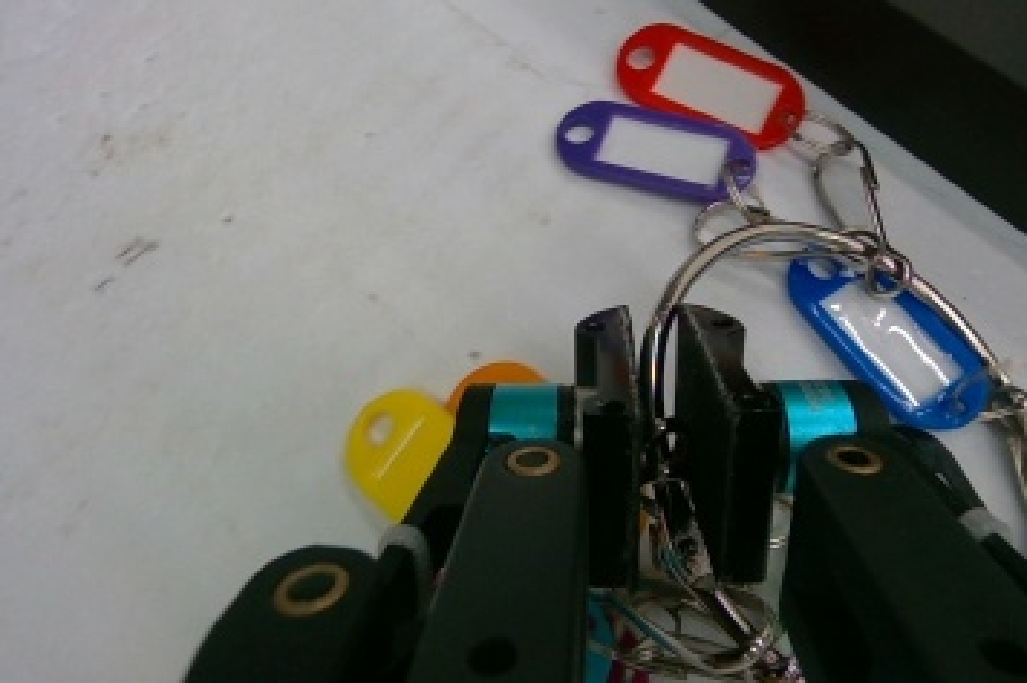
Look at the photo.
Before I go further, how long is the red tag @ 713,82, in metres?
0.048 m

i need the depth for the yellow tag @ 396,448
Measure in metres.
0.121 m

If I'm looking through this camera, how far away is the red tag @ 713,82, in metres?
0.154 m

